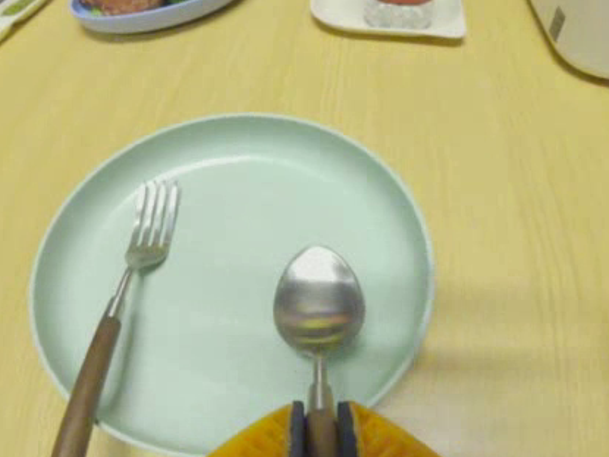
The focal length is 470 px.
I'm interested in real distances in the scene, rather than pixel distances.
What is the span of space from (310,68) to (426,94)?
0.096 metres

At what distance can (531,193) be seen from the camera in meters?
0.269

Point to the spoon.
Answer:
(320, 307)

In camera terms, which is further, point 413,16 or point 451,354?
point 413,16

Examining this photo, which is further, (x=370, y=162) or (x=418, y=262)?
(x=370, y=162)

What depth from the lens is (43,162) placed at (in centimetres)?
32.0

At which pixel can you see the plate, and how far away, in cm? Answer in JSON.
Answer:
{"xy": [247, 165], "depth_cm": 29.0}

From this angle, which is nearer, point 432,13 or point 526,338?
point 526,338

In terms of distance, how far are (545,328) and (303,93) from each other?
0.248 metres

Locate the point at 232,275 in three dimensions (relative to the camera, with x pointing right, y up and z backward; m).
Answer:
(-0.038, -0.029, -0.248)

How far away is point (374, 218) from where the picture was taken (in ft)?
0.838

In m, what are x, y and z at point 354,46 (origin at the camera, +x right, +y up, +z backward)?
(0.041, 0.176, -0.371)

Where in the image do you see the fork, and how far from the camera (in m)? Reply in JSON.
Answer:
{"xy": [110, 340], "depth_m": 0.203}

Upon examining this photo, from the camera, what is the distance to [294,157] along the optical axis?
284mm

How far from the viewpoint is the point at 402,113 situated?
12.54 inches

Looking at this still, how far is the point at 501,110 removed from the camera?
313 millimetres

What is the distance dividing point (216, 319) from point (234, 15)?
0.346 metres

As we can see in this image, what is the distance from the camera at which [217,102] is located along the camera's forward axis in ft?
1.120

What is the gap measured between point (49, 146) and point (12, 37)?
0.918ft

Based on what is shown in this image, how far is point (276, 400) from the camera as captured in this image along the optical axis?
0.202 meters
